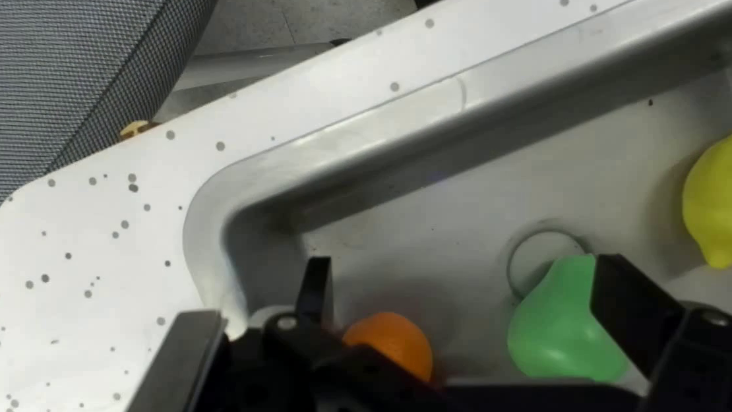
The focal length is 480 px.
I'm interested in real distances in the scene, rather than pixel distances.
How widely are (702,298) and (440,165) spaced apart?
0.123 m

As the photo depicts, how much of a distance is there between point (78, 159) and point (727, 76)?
1.091 feet

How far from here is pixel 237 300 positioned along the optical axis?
16.4 cm

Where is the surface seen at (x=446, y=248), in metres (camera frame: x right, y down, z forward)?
(0.035, 0.019, 0.210)

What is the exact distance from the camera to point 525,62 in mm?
146

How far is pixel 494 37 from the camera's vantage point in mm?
147

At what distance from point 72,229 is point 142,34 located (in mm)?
153

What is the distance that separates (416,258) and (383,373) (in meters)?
0.125

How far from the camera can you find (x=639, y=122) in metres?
0.197

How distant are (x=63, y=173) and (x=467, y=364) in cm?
17.5

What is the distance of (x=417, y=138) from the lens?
0.516ft

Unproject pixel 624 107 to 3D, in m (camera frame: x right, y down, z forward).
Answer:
(0.107, -0.041, 0.197)

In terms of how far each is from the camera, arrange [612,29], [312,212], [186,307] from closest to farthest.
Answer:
[612,29] → [186,307] → [312,212]

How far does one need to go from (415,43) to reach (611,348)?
0.123 meters

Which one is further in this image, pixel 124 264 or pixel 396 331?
pixel 396 331

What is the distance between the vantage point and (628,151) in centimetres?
19.8

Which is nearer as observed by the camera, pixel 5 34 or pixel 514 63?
pixel 514 63

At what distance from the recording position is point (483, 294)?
20.9cm

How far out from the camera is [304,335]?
109mm

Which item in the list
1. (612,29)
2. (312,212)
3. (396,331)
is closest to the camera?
(612,29)

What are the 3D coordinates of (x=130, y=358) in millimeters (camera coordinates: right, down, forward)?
(-83, 54, 174)

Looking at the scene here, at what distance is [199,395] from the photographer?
0.296 feet
